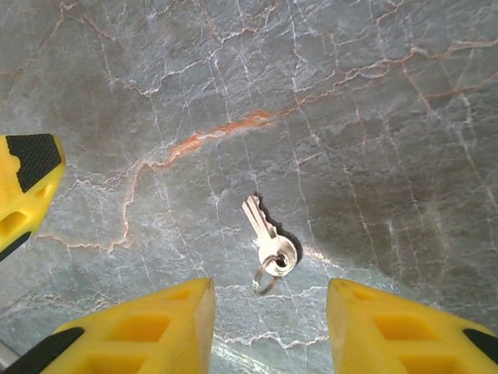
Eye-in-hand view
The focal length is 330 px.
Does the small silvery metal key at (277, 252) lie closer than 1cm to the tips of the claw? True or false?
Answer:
false
